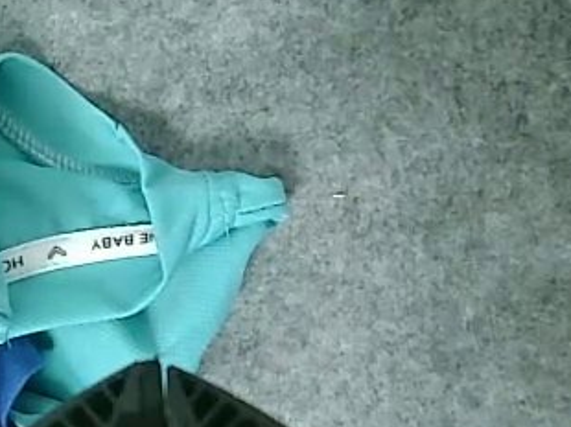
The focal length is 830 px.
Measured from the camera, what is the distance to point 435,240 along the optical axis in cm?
25.8

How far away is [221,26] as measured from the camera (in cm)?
25.6

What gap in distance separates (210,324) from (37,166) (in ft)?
0.23

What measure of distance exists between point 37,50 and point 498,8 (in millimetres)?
140

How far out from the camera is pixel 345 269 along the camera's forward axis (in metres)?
0.26

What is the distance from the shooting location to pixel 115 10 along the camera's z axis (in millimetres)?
256

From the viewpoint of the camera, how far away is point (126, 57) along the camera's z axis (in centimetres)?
25.7

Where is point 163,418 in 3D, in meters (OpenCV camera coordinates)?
(-0.018, 0.030, 0.119)

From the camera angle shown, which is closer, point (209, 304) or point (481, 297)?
point (209, 304)

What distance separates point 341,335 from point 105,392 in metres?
0.15

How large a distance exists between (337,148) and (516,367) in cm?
8.6

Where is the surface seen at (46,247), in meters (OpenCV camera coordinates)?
(-0.068, 0.010, 0.232)

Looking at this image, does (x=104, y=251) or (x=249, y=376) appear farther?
(x=249, y=376)

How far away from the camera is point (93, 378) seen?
23.0 cm

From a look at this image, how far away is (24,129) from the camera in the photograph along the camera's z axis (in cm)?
25.3

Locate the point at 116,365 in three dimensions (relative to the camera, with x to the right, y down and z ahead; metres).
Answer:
(-0.047, 0.043, 0.229)

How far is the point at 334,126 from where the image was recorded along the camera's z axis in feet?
0.84

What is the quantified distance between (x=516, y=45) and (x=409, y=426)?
4.72 inches

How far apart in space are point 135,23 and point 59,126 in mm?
40

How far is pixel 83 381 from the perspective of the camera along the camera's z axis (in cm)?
23.0
